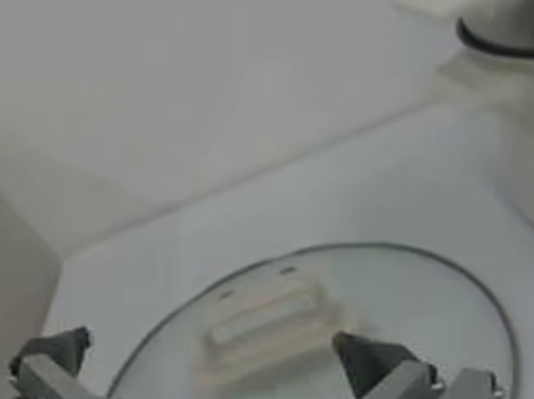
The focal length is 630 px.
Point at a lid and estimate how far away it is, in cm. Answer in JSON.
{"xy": [239, 346], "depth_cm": 40.3}
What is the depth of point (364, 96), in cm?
68.0
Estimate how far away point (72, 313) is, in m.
0.610
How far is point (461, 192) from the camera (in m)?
0.520
